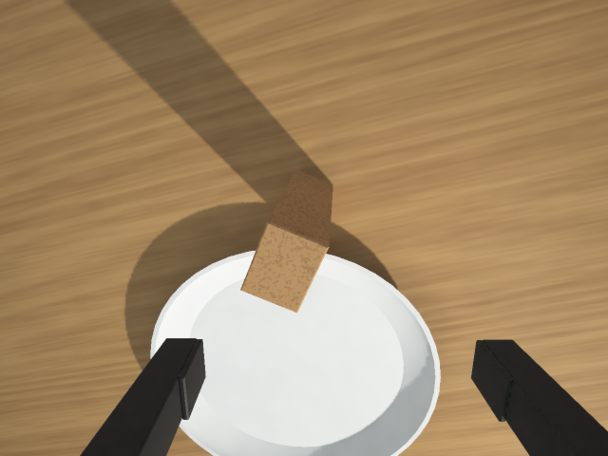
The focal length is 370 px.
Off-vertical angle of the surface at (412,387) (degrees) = 60
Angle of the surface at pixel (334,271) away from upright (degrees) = 59
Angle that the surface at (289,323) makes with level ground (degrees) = 0
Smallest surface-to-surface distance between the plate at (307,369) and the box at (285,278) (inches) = 0.4
